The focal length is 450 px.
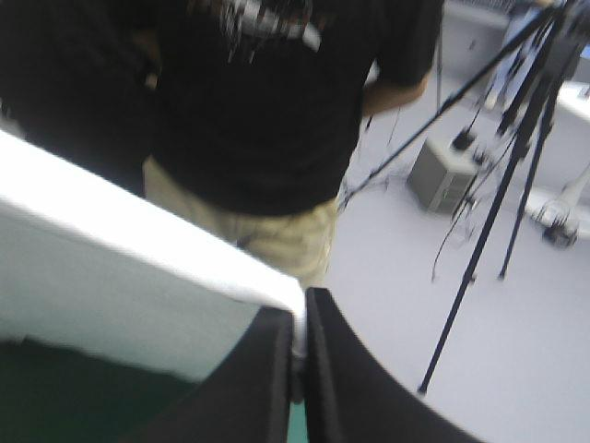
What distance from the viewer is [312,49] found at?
0.52 metres

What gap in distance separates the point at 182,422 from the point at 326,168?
0.61 m

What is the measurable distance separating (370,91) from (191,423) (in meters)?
0.63

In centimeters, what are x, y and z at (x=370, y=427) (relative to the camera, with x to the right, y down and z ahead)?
(1.0, 3.1, 6.2)

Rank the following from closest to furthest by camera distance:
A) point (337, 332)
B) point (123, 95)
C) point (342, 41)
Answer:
point (337, 332) < point (342, 41) < point (123, 95)

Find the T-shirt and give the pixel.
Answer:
[121,278]

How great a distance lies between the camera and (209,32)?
0.52 meters

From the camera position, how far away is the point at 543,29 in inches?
51.37

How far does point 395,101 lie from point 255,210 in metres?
0.26

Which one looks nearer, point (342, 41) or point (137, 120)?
point (342, 41)

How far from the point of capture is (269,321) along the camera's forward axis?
0.10m

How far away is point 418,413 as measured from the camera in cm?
6.7

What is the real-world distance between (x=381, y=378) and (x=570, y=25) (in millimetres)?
1459

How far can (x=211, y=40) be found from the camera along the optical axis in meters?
0.53

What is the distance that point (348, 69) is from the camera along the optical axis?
0.56 metres

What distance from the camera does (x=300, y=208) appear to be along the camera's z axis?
70.0cm

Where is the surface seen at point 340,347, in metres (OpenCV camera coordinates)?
(0.009, 0.028, 0.088)

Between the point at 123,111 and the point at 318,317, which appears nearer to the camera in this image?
the point at 318,317
